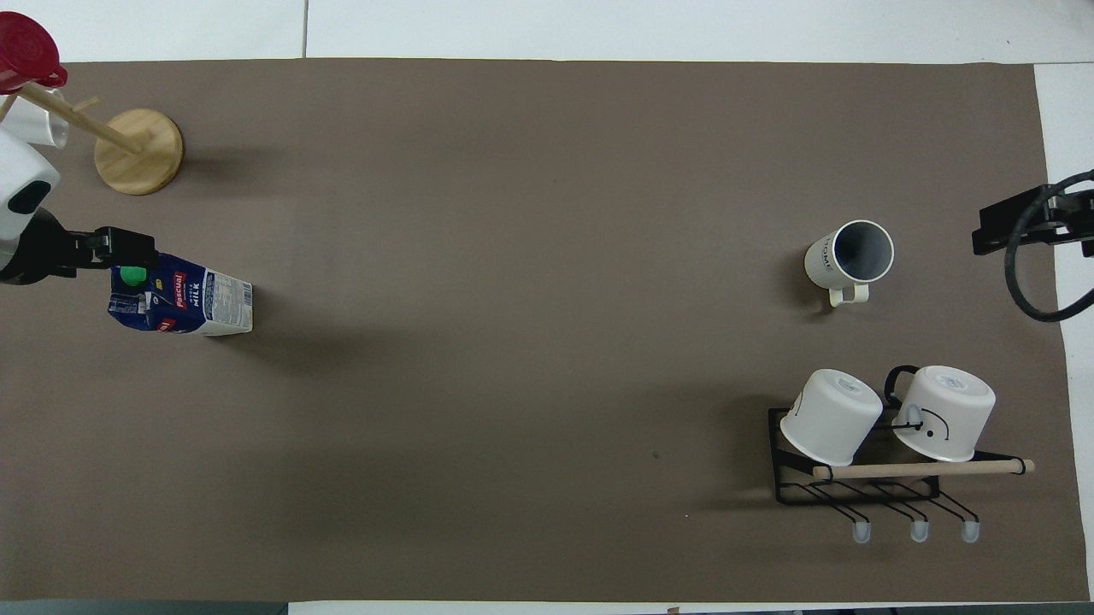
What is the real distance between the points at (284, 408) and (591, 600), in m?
0.510
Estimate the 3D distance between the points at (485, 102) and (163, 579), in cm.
81.7
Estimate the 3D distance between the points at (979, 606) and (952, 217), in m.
0.555
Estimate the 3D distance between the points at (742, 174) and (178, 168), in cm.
84.9
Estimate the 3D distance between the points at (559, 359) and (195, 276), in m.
0.488
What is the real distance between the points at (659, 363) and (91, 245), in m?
0.674
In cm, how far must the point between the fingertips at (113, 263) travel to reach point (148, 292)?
4.5
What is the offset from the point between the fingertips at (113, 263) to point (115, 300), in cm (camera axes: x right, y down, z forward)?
-1.3, 4.0, 2.1
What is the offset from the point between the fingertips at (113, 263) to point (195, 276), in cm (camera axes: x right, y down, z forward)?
3.1, 0.9, 9.8
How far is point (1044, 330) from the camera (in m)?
0.844
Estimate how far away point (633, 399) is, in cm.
84.3
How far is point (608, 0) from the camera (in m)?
0.916
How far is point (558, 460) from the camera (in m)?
0.839
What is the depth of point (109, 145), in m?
0.862
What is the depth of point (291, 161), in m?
0.881
